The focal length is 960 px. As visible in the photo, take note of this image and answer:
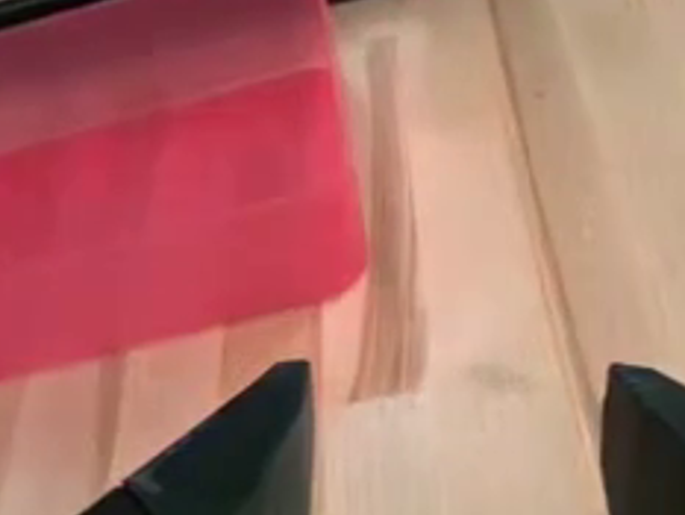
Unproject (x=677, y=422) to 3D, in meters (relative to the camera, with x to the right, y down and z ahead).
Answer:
(0.031, 0.015, 0.088)

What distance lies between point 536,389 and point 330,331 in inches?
3.59

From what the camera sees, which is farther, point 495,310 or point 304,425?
point 495,310

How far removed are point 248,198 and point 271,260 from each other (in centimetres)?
7.6

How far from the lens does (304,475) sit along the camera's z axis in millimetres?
95

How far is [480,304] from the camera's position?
0.386 metres

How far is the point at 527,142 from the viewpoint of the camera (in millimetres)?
442

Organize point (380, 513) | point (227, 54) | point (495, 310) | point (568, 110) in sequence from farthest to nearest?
point (227, 54), point (568, 110), point (495, 310), point (380, 513)

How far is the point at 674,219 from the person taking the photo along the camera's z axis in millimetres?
388

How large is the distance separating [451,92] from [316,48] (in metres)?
0.080

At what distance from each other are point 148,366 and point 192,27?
0.195m

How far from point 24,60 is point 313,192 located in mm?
224

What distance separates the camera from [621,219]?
0.395 metres

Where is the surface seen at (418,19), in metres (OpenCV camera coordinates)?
(0.043, -0.133, 0.533)

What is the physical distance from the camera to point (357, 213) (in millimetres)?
395

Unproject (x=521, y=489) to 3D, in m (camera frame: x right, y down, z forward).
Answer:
(0.062, 0.079, 0.327)

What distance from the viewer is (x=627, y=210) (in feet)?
1.302

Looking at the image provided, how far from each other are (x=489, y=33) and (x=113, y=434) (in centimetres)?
28.0

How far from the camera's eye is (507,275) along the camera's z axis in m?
0.392

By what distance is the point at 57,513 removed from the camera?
14.71 inches

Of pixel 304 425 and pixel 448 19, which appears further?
pixel 448 19

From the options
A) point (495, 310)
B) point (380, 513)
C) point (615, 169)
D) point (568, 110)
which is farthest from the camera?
point (568, 110)

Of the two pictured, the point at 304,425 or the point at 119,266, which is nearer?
the point at 304,425
